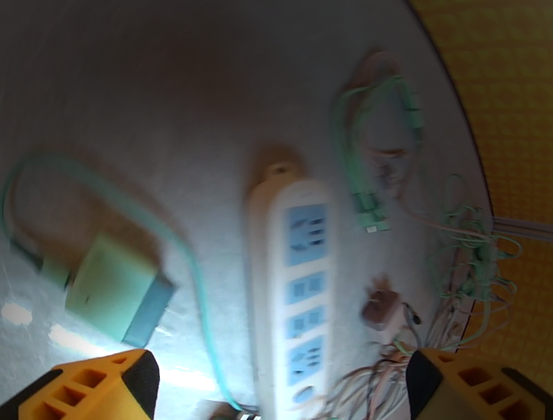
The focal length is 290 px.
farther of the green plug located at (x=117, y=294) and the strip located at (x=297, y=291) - the strip
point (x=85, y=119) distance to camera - 111 millimetres
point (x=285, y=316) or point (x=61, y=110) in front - point (x=61, y=110)
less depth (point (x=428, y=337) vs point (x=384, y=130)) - point (x=384, y=130)
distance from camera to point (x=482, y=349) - 594 millimetres
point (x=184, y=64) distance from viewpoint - 138 millimetres
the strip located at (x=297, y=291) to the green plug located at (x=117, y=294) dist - 101 millimetres
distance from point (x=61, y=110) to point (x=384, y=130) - 260 millimetres
